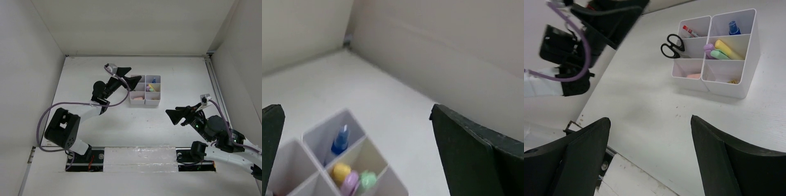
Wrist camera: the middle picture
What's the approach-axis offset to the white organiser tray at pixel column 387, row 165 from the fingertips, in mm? 53 mm.
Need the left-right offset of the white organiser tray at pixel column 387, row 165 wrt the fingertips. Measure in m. Right by 0.035 m.
